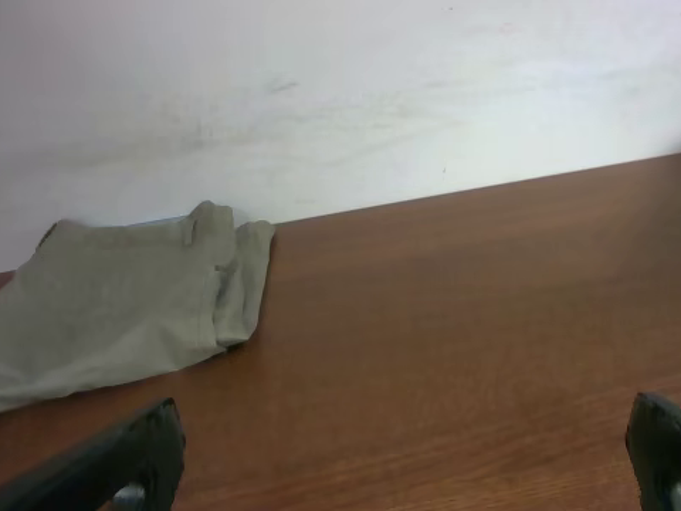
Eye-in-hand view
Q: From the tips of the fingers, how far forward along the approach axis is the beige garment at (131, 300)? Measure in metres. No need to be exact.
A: 0.30 metres.
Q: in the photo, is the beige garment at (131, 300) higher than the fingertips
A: Yes.
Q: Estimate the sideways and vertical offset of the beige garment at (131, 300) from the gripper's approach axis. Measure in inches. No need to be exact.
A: 10 inches to the left, 6 inches down.
